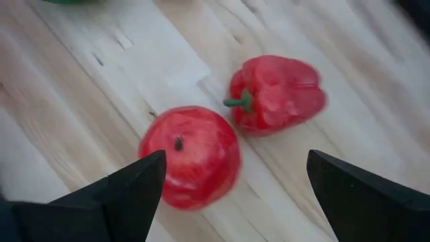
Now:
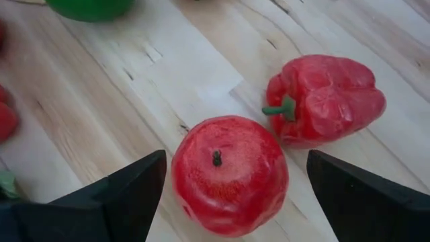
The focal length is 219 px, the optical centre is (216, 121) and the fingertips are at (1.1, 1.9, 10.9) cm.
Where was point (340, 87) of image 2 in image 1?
[288, 85]
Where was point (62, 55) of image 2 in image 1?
[26, 36]
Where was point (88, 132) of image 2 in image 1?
[55, 115]
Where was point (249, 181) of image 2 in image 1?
[205, 163]
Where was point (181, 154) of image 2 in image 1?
[147, 139]
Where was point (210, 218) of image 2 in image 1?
[172, 194]
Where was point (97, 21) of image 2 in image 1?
[67, 3]
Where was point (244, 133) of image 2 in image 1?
[204, 123]
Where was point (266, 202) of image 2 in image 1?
[219, 181]
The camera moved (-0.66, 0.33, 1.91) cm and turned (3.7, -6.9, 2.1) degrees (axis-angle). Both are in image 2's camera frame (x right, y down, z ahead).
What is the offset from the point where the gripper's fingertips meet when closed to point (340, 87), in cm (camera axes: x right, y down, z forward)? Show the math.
Match in image 1: (288, 85)
Lens distortion: small
Without the rotation = (288, 85) rotated by (-3.7, 6.9, -2.1) degrees = (317, 95)
Shift in x = 317 - 340 = -23 px
Pixels from centre = 317 - 216 = 101 px
Depth = (focal length * move right - pixels from centre * move ahead) / shift = (219 * (-0.66) - 101 * 1.91) / (-23) = (-144.54 - 192.91) / (-23) = -337.45 / (-23) = 14.7 cm
Right of the camera = (x - centre x) * depth / focal length = (340 - 216) * 14.7 / 219 = 8.3 cm
Down from the camera = (y - centre y) * depth / focal length = (87 - 121) * 14.7 / 219 = -2.3 cm
From the fingertips = (right, down, depth) - fingertips = (8.3, -2.3, 14.7) - (1.1, 1.9, 10.9) = (7.2, -4.2, 3.8) cm
Between the fingers? no
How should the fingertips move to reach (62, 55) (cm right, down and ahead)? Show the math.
Match in image 1: (26, 36)
Lens distortion: small
Without the rotation = (26, 36) rotated by (-3.7, 6.9, -2.1) degrees = (69, 64)
Shift in y = 64 - 55 = 9 px, too small to triangulate
Depth: about 22.0 cm
Right of the camera: about -15.7 cm
Down from the camera: about -6.8 cm
From the fingertips = (right, down, depth) - fingertips = (-15.7, -6.8, 22.0) - (1.1, 1.9, 10.9) = (-16.8, -8.7, 11.1) cm
Between the fingers? no
